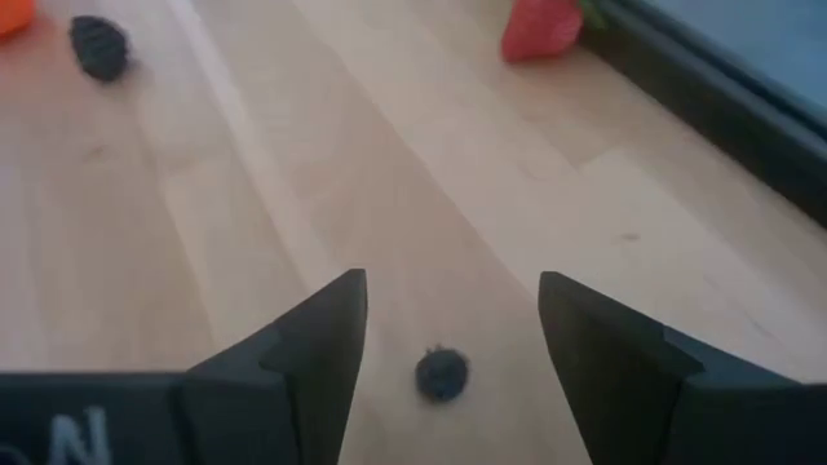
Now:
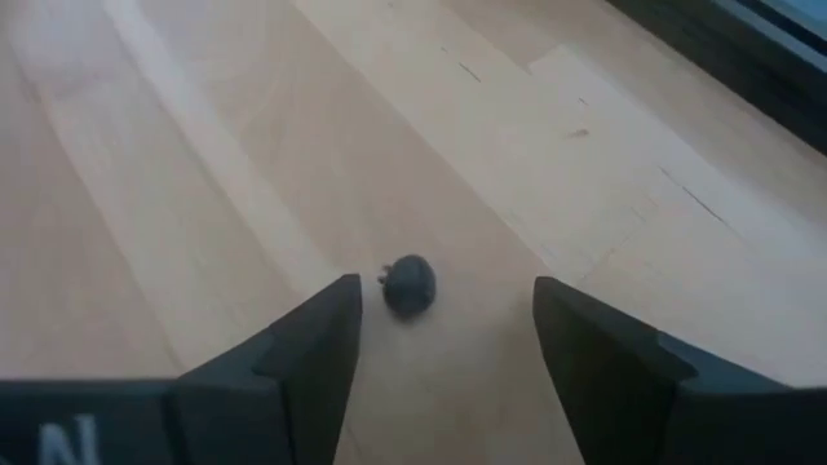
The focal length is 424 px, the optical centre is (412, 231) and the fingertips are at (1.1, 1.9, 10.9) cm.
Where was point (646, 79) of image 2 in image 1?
[697, 184]
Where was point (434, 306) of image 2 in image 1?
[464, 395]
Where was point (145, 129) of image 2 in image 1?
[235, 204]
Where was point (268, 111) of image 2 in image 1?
[337, 196]
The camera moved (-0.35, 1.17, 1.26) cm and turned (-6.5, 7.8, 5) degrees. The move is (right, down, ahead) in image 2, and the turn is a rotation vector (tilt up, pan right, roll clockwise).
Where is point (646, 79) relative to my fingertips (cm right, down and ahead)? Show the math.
In image 1: (697, 184)
Lens distortion: small
Corrected for the turn = (697, 184) rotated by (6.5, -7.8, -5) degrees = (618, 119)
Shift in y = 119 − 79 = 40 px
Pixels from centre = 119 − 231 = -112 px
Depth = (focal length × move down − pixels from centre × move ahead) ÷ shift = (424 × 1.17 − (-112) × 1.26) ÷ 40 = (496.08 − (-141.12)) ÷ 40 = 637.2 ÷ 40 = 15.9 cm
Right of the camera ≈ 8.9 cm
Down from the camera ≈ -5.8 cm
From the fingertips = (right, down, depth) − fingertips = (8.9, -5.8, 15.9) − (1.1, 1.9, 10.9) = (7.8, -7.7, 5.0) cm
Would closing now pinch that exact spot? no
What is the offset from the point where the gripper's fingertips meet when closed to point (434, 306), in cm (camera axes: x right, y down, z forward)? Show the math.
In image 1: (464, 395)
Lens distortion: small
Corrected for the turn = (464, 395) rotated by (6.5, -7.8, -5) degrees = (417, 338)
Shift in y = 338 − 306 = 32 px
Pixels from centre = 338 − 231 = 107 px
Depth = (focal length × move down − pixels from centre × move ahead) ÷ shift = (424 × 1.17 − 107 × 1.26) ÷ 32 = (496.08 − 134.82) ÷ 32 = 361.26 ÷ 32 = 11.3 cm
Right of the camera = (x − centre x) × depth ÷ focal length = (434 − 412) × 11.3 ÷ 424 = 0.6 cm
Down from the camera = (y − centre y) × depth ÷ focal length = (306 − 231) × 11.3 ÷ 424 = 2.0 cm
From the fingertips = (right, down, depth) − fingertips = (0.6, 2.0, 11.3) − (1.1, 1.9, 10.9) = (-0.5, 0.1, 0.4) cm
Would closing now pinch that exact spot? yes
